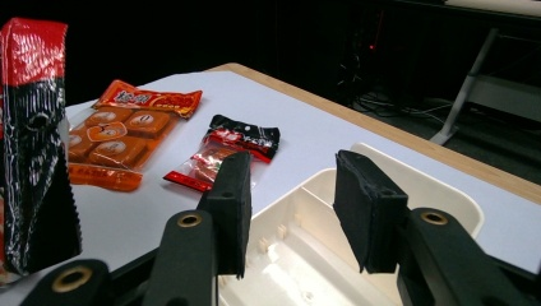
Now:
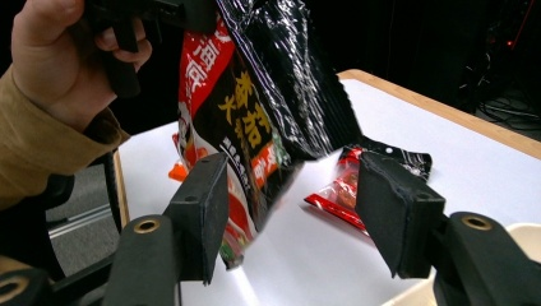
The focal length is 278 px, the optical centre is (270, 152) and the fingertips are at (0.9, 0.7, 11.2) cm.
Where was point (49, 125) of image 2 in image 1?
out of view
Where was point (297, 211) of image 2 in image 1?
[158, 189]
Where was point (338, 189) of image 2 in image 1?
[196, 164]
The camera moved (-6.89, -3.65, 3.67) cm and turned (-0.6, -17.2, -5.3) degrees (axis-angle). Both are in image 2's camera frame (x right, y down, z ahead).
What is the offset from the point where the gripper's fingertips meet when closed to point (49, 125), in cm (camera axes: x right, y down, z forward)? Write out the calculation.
In image 1: out of view, so can't triangulate
Estimated depth ≈ 24.9 cm
Right of the camera ≈ -20.0 cm
Down from the camera ≈ -2.5 cm
Offset = (right, down, depth) − fingertips = (-20.0, -2.5, 24.9) − (0.9, 0.7, 11.2) = (-20.9, -3.2, 13.7) cm
Between the fingers? no
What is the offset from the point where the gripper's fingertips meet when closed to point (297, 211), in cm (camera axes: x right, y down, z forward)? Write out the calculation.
In image 1: (158, 189)
Lens distortion: small
With the camera's turn undone = (158, 189) rotated by (0.6, 17.2, 5.3) degrees = (244, 177)
Shift in x = 244 − 297 = -53 px
Pixels from centre = 244 − 270 = -26 px
Depth = (focal length × move right − pixels from centre × move ahead) ÷ shift = (278 × (-6.89) − (-26) × 3.67) ÷ (-53) = (-1915.42 − (-95.42)) ÷ (-53) = -1820 ÷ (-53) = 34.3 cm
Right of the camera = (x − centre x) × depth ÷ focal length = (297 − 270) × 34.3 ÷ 278 = 3.3 cm
Down from the camera = (y − centre y) × depth ÷ focal length = (211 − 152) × 34.3 ÷ 278 = 7.3 cm
Offset = (right, down, depth) − fingertips = (3.3, 7.3, 34.3) − (0.9, 0.7, 11.2) = (2.4, 6.6, 23.1) cm
Between the fingers? no
